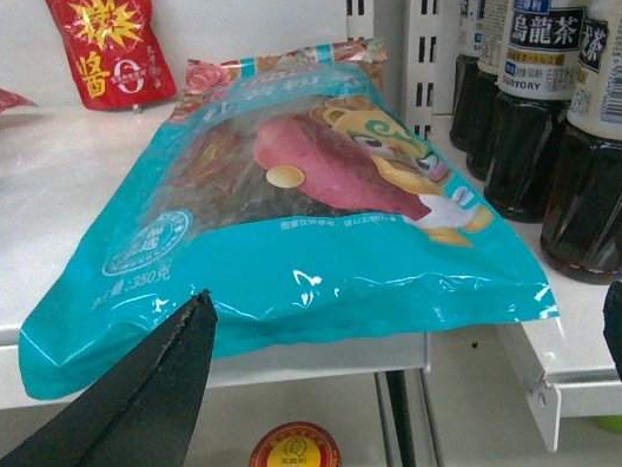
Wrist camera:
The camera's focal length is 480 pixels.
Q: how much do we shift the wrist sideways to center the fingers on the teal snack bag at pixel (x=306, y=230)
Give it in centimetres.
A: 3.5 centimetres to the left
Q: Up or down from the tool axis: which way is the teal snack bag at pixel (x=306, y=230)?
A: down
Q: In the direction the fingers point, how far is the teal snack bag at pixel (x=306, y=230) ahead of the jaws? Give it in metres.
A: around 0.098 metres
